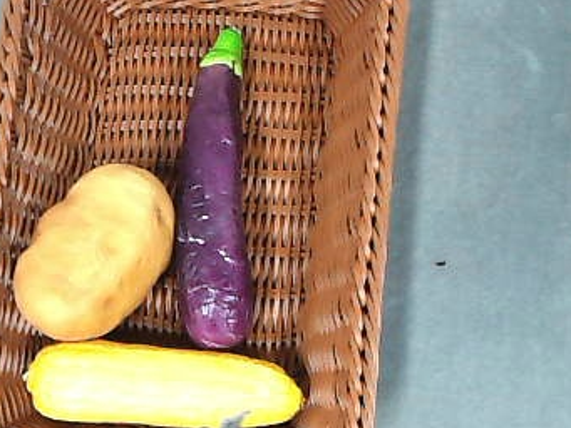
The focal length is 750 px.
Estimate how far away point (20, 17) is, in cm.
36.6
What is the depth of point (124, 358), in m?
0.360
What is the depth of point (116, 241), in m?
0.353
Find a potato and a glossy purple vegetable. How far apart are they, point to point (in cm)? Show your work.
Potato: pixel (91, 266), depth ≈ 34.9 cm
Glossy purple vegetable: pixel (213, 259), depth ≈ 36.0 cm
Gap in the image plane ≈ 5.7 cm
Depth gap = 36.0 - 34.9 = 1.1 cm
Straight-line distance = √(gap in the image plane² + depth gap²) = √(5.7² + 1.1²) = 5.8 cm
